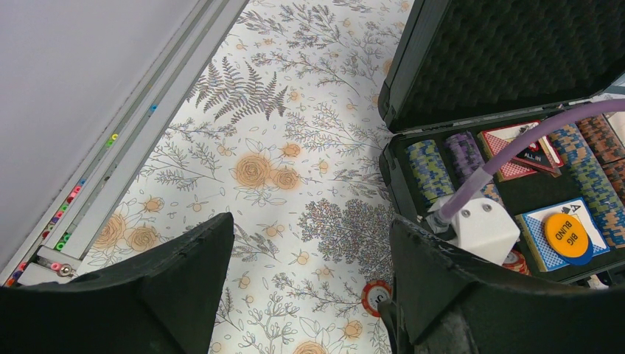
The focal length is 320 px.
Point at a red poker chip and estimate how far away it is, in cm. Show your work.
Pixel: (376, 291)
Edge pixels: (367, 311), (384, 281)
Size in the image = sqrt((384 - 367)**2 + (311 - 281)**2) = 34 px
Actual size ~ 3.8 cm
Distance from the camera = focal length * actual size / size in the image = 320 * 3.8 / 34 = 35.8 cm
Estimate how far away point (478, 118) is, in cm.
39.6
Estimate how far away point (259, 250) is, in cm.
35.7
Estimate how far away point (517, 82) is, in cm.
38.9
